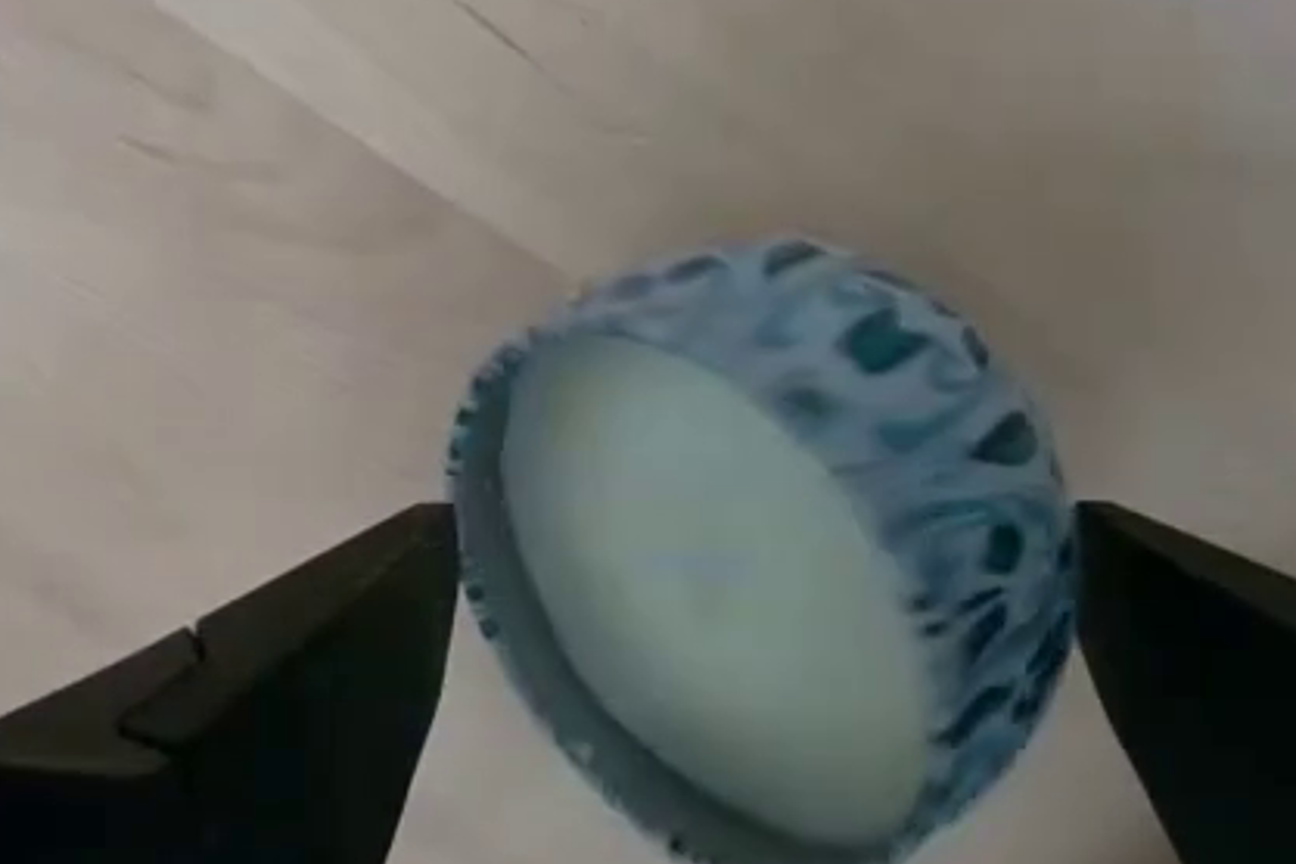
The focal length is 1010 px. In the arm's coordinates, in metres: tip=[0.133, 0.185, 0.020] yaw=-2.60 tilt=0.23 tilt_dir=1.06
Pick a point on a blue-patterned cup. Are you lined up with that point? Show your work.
Blue-patterned cup: at (766, 579)
Going straight down, the gripper lands at: (754, 542)
Gap right in the image ≈ 0.002 m
Gap up in the image ≈ 0.001 m
Image right, in the arm's axes = (cos(yaw), sin(yaw)) = (cos(-2.60), sin(-2.60)) = (-0.857, -0.516)
Image up, in the arm's axes = (-sin(yaw), cos(yaw)) = (0.516, -0.857)
Move = gap right × image right + gap up × image up = 0.002 × (-0.857, -0.516) + 0.001 × (0.516, -0.857) = (-0.001, -0.002) m
New position = tip + move = (0.133, 0.185) + (-0.001, -0.002) = (0.132, 0.183) m
Distance to move = √((-0.001)² + (-0.002)²) = 0.002 m
Lined up (within 0.02 m)? 0.002 < 0.02, so yes
